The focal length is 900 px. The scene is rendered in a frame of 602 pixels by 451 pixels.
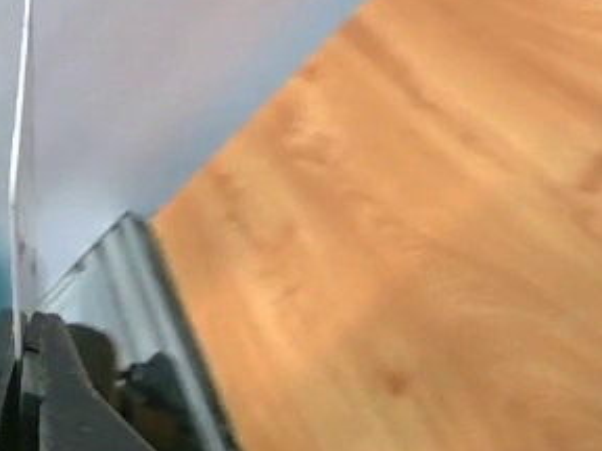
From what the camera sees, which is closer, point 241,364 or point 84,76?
point 241,364

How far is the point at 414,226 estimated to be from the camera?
0.64 metres

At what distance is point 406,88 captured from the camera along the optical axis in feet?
2.36

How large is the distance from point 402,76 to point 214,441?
1.025 ft

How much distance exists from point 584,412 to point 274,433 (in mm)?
200

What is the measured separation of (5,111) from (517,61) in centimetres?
42.7

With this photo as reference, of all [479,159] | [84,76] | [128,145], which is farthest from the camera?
[128,145]

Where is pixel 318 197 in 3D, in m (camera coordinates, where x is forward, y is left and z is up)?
(0.715, -0.009, 0.022)

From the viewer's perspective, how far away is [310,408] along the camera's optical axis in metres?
0.61

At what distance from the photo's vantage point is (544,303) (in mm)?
542

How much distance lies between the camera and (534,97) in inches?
24.91

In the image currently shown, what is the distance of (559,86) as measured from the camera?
0.62m

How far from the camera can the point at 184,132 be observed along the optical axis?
0.87m

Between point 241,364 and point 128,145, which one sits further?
point 128,145

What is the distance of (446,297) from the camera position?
58.6 centimetres

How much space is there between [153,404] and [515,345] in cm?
25.9

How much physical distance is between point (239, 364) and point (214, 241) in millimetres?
141

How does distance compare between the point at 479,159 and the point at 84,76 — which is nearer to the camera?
the point at 479,159

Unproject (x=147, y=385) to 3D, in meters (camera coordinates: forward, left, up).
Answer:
(0.697, 0.120, -0.125)

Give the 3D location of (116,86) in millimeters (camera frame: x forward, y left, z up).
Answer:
(815, 170, 128)

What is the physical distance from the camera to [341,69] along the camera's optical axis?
0.79 metres

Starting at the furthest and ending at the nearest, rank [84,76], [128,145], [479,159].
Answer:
[128,145] → [84,76] → [479,159]

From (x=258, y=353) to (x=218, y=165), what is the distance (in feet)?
0.75
